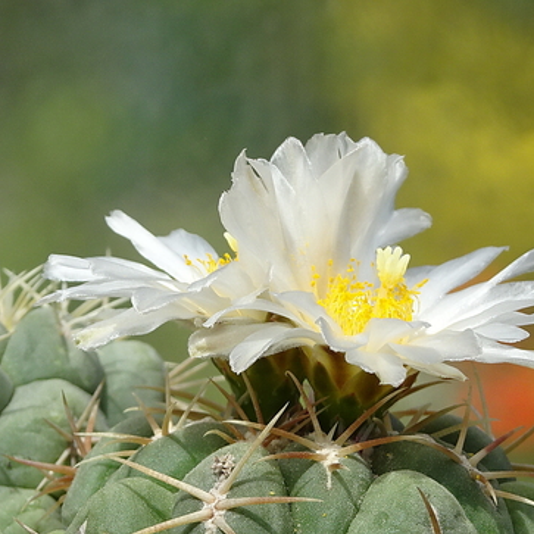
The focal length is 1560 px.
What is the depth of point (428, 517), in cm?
17.8
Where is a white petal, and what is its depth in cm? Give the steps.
Pixel: (161, 246)
Edge pixels: (108, 219), (202, 274)
Span in pixels = sqrt((202 - 108)**2 + (274 - 219)**2) = 109 px
Actual span ~ 1.5 cm
Depth = focal length * actual span / span in pixels = 1560 * 1.5 / 109 = 21.5 cm
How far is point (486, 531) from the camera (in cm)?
18.5
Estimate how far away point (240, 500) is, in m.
0.178
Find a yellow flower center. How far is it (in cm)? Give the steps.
Pixel: (369, 294)
Edge pixels: (327, 311), (403, 278)
Span in pixels = sqrt((403 - 327)**2 + (311 - 278)**2) = 83 px
Actual span ~ 1.0 cm
Depth = focal length * actual span / span in pixels = 1560 * 1.0 / 83 = 18.8 cm
